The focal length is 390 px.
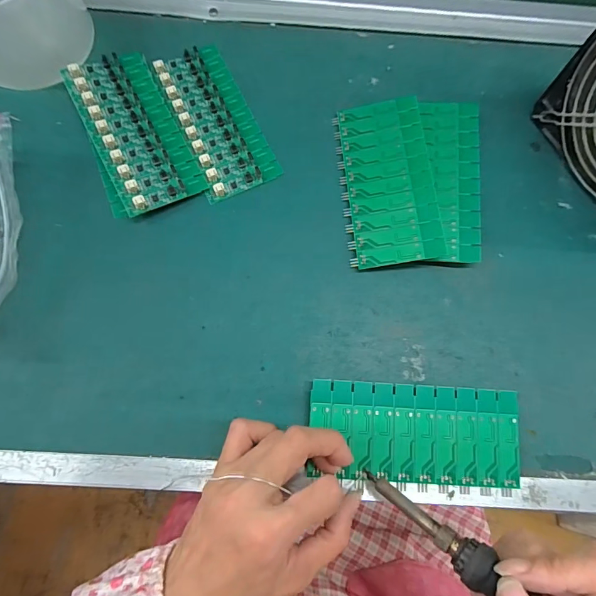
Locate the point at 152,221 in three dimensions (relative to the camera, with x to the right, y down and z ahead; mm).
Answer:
(-112, -59, 304)

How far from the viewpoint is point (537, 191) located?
32.1 cm

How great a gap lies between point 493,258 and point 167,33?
33.6 cm

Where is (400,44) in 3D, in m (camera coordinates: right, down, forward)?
(0.092, -0.225, 0.356)

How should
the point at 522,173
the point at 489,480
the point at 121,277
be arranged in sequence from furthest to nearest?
the point at 522,173, the point at 121,277, the point at 489,480

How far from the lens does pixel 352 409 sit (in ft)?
0.842

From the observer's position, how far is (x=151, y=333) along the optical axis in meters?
0.277

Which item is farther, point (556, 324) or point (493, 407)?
point (556, 324)

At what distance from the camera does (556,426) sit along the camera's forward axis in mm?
270

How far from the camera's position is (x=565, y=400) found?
0.900 feet

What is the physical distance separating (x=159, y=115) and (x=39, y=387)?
226mm

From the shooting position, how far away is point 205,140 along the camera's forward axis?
0.320 metres

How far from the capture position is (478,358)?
0.917ft

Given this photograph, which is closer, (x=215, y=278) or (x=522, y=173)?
(x=215, y=278)

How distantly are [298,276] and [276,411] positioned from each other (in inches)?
3.95

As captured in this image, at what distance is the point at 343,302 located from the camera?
287 mm

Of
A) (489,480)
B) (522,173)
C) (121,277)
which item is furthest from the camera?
(522,173)

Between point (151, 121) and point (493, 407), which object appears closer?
point (493, 407)

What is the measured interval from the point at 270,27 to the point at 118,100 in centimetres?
15.1

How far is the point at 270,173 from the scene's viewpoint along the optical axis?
0.315 metres

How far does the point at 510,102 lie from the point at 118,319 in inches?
14.33

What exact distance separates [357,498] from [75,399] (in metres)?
0.200

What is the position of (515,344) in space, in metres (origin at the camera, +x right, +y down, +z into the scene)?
(0.160, 0.035, 0.284)
